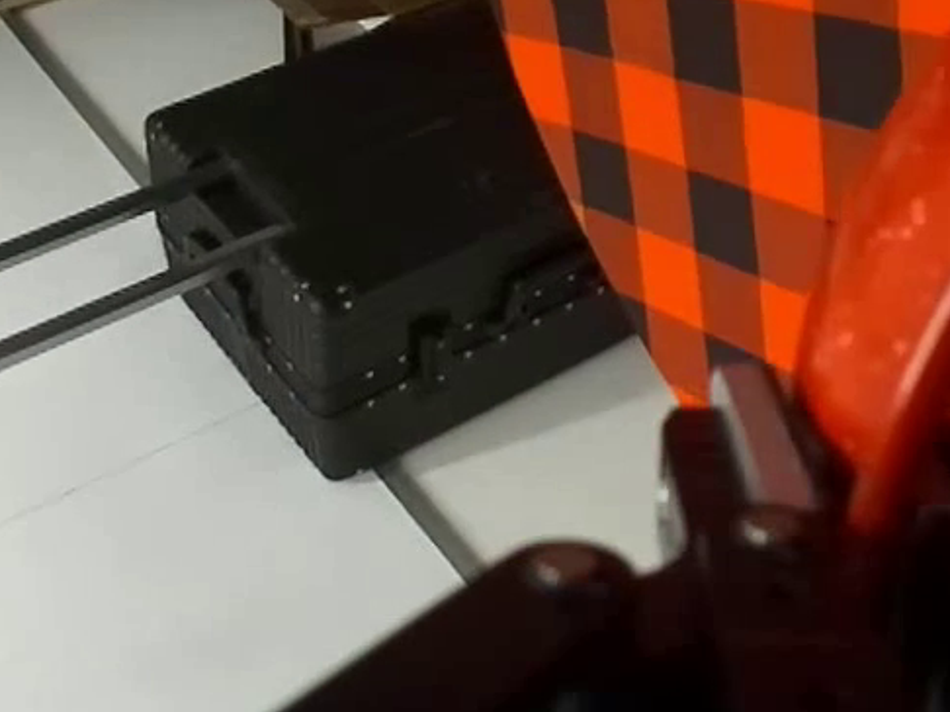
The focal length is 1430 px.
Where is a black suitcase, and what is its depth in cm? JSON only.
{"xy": [370, 243], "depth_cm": 155.4}
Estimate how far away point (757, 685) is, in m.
0.099
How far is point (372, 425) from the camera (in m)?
1.670
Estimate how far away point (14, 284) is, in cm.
191.3
